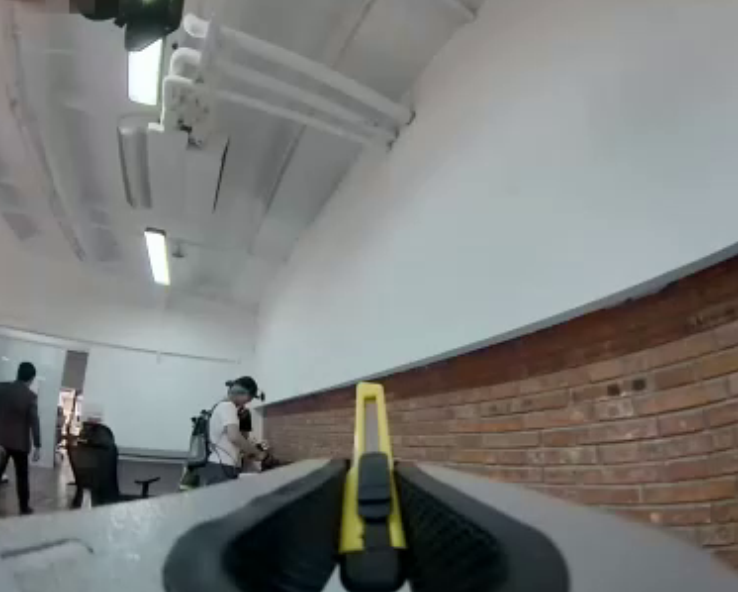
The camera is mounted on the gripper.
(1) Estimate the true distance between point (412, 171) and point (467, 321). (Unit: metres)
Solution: Best guess: 0.87 m.
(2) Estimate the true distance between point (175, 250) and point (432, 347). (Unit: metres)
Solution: Best guess: 3.19 m.
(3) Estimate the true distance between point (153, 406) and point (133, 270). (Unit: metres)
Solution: Best guess: 1.99 m.
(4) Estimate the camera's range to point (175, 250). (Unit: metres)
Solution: Around 3.05 m.
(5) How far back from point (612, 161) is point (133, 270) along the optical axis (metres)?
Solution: Roughly 3.12 m.
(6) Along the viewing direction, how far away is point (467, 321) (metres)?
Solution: Depth: 0.97 m.
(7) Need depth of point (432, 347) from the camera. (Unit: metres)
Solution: I'd say 1.11 m.
